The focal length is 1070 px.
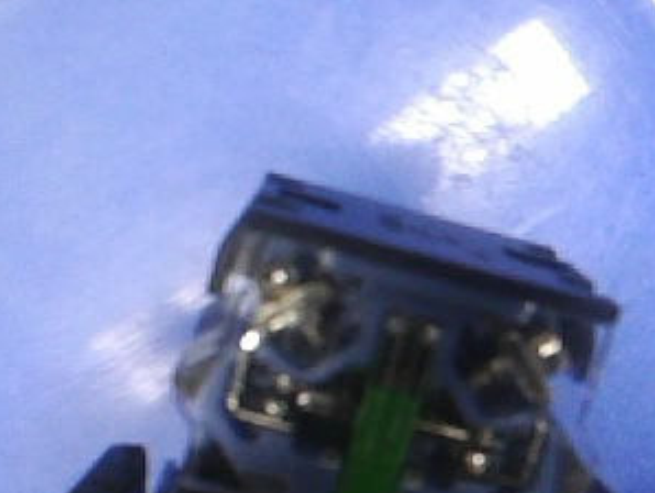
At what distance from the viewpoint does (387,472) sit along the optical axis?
0.103m

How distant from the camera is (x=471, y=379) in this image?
0.103 m

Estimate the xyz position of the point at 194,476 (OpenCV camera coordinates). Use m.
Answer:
(-0.013, 0.023, 0.106)

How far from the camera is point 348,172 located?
230 mm

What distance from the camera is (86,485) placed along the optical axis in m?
0.111

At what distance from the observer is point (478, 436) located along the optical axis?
0.104 m

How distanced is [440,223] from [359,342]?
0.079 ft

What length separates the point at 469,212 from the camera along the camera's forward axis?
0.751 feet

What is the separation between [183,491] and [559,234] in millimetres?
142

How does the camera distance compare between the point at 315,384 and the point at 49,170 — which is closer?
the point at 315,384

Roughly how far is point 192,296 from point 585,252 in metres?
0.085

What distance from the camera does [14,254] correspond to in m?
0.233

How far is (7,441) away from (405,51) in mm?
120

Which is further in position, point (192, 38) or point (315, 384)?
point (192, 38)

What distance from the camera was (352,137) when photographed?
9.02 inches

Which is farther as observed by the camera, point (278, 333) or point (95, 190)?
point (95, 190)

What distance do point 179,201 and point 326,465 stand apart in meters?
0.134

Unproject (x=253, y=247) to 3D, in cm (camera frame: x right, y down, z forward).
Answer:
(-0.7, 0.0, 10.6)

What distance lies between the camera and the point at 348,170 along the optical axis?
0.753ft

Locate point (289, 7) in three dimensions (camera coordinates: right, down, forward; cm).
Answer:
(-0.8, -5.0, 22.8)
